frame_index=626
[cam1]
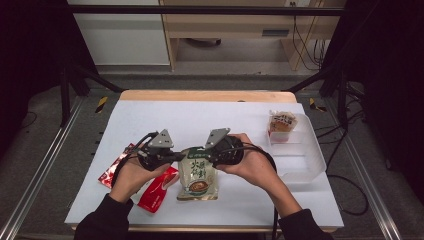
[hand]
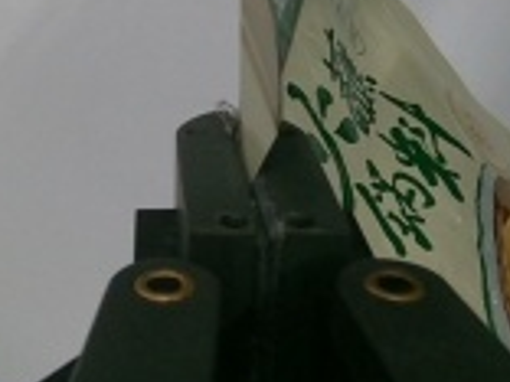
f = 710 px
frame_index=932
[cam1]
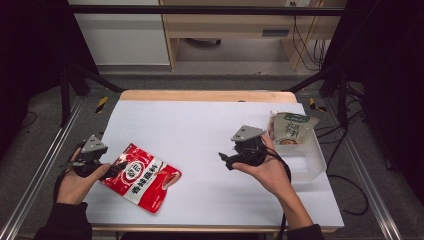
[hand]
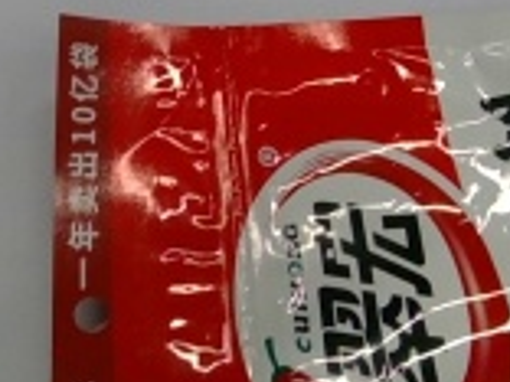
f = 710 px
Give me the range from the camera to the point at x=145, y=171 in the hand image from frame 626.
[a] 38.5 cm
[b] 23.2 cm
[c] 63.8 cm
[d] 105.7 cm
b
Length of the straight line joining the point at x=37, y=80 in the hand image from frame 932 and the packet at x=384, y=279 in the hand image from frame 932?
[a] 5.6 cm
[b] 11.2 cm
b
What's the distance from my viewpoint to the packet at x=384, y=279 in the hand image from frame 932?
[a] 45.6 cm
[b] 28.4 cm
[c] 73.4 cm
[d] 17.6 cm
d
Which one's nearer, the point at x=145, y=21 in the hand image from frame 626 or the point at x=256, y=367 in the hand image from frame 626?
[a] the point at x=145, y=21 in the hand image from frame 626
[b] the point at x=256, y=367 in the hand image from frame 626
b
